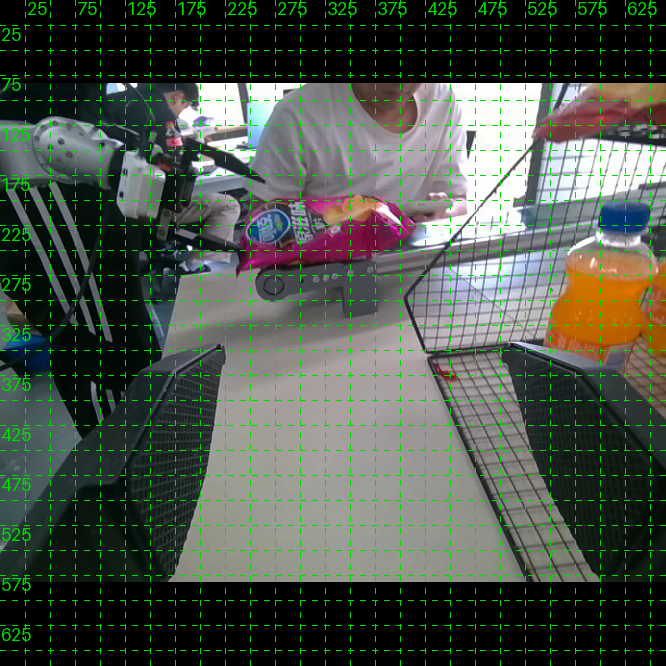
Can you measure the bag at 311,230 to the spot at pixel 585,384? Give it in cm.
41.2 cm
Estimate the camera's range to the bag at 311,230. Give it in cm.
46.0 cm
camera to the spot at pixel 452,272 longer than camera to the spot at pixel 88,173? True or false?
true
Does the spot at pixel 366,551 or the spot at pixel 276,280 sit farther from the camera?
the spot at pixel 276,280
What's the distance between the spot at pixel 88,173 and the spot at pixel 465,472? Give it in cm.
42.1 cm
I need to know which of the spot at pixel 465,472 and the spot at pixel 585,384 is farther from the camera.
the spot at pixel 465,472
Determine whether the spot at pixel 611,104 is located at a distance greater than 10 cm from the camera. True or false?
true
